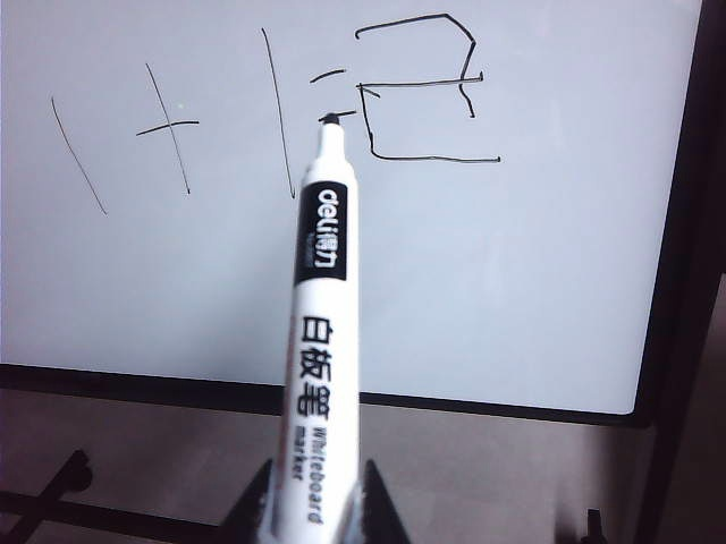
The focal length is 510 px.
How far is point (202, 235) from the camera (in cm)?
47.0
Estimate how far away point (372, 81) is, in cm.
35.2
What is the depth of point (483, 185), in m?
0.38
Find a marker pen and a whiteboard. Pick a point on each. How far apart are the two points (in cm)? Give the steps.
Marker pen: pixel (315, 467), depth ≈ 8.9 cm
Whiteboard: pixel (507, 271), depth ≈ 41.4 cm
Gap in the image plane ≈ 12.5 cm
Depth gap = 41.4 - 8.9 = 32.5 cm
Straight-line distance = √(gap in the image plane² + depth gap²) = √(12.5² + 32.5²) = 34.8 cm
